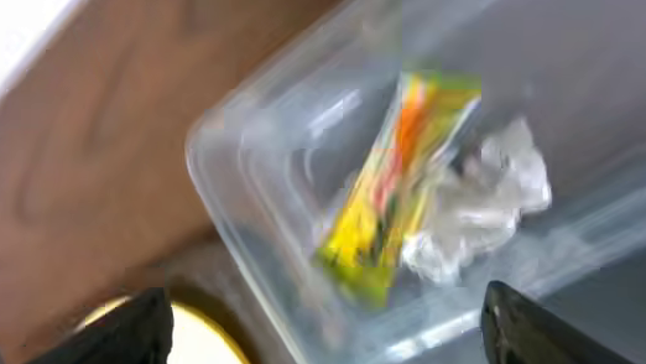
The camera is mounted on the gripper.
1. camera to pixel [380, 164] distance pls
I'd estimate 218 millimeters.
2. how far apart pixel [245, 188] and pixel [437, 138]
They're about 142 millimeters apart.
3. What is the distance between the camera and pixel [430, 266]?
227 millimeters, roughly.
